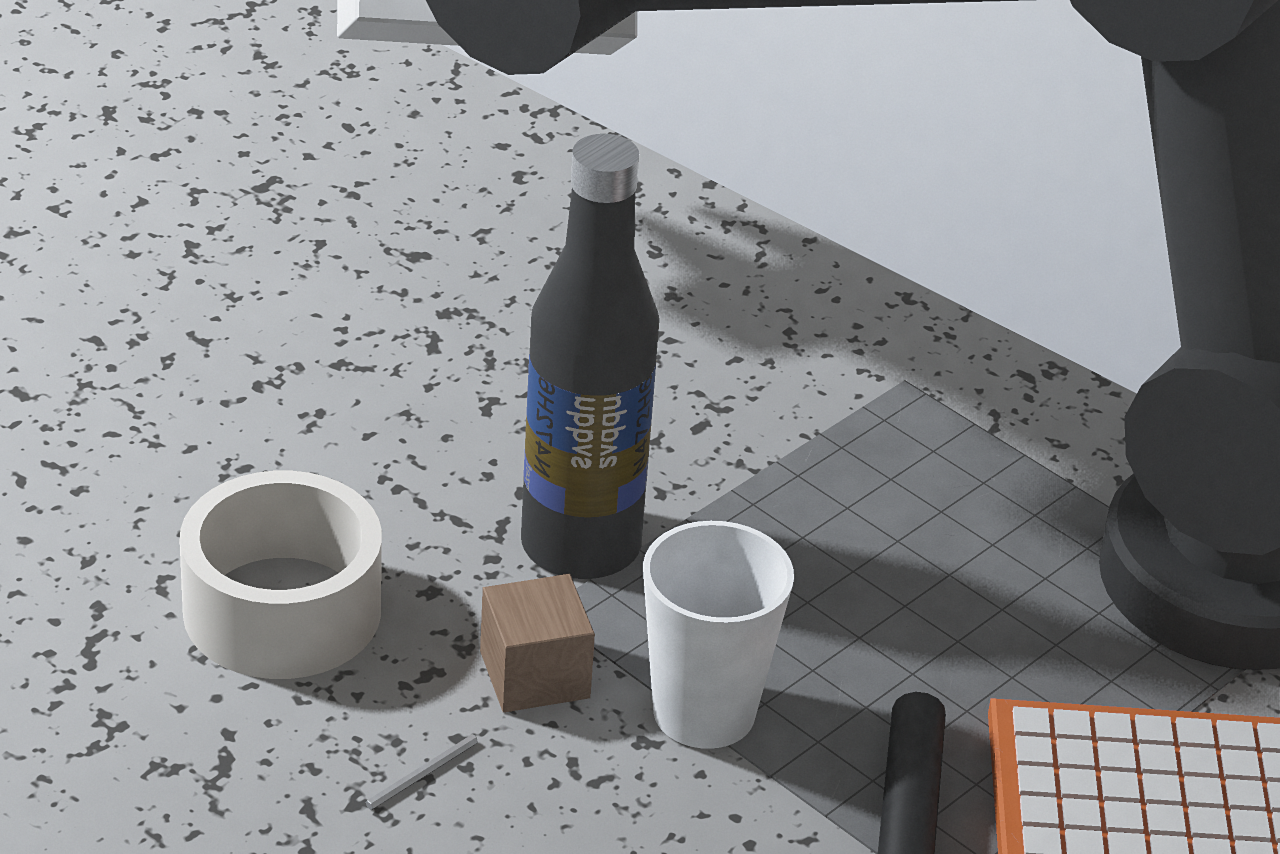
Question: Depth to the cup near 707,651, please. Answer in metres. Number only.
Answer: 1.40

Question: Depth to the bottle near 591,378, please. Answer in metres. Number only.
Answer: 1.46

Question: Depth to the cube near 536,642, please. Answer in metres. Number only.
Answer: 1.44

